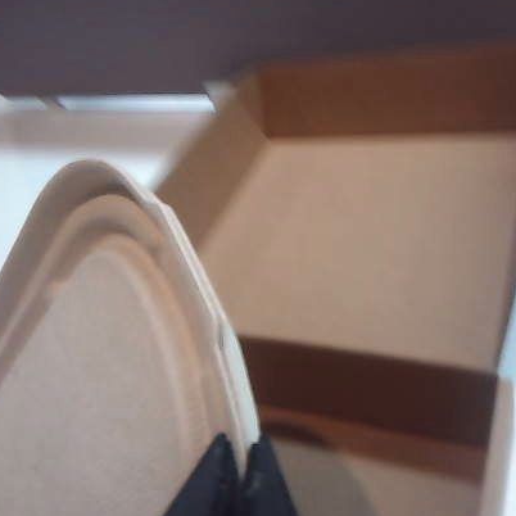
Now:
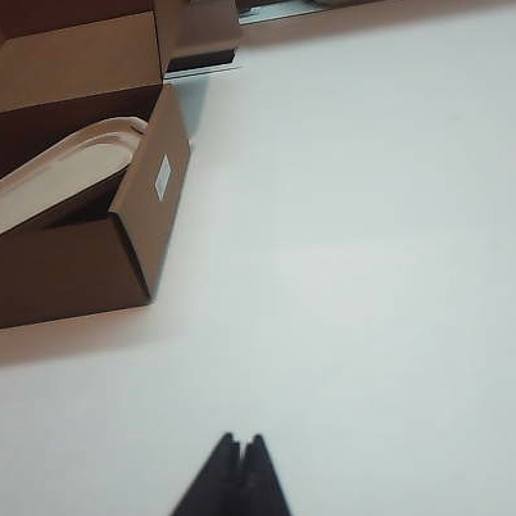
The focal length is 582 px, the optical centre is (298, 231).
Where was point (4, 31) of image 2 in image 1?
[270, 132]
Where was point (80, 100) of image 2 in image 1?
[360, 358]
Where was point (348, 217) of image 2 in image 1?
out of view
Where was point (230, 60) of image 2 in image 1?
out of view
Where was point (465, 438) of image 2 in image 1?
out of view
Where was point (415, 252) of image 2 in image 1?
out of view
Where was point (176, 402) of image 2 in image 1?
out of view
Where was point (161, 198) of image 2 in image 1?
out of view
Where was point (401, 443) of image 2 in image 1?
out of view
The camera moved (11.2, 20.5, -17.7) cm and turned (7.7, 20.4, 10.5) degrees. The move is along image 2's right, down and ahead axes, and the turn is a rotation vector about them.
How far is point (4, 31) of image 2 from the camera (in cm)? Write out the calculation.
Same point in image 1: (270, 132)
Lens distortion: small
With the camera's turn undone = (270, 132) rotated by (-7.7, -20.4, -10.5) degrees = (40, 234)
Disparity in y = 234 - 31 = 203 px
Pixels from centre = 234 - 231 = 3 px
Depth = (focal length × move down - pixels from centre × move ahead) / disparity = (582 × 20.5 - 3 × (-17.7)) / 203 = (11931 - (-53.1)) / 203 = 11984.1 / 203 = 59.0 cm
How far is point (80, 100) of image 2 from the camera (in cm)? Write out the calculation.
Same point in image 1: (360, 358)
Lens distortion: small
With the camera's turn undone = (360, 358) rotated by (-7.7, -20.4, -10.5) degrees = (180, 452)
Disparity in y = 452 - 100 = 352 px
Pixels from centre = 452 - 231 = 221 px
Depth = (focal length × move down - pixels from centre × move ahead) / disparity = (582 × 20.5 - 221 × (-17.7)) / 352 = (11931 - (-3911.7)) / 352 = 15842.7 / 352 = 45.0 cm
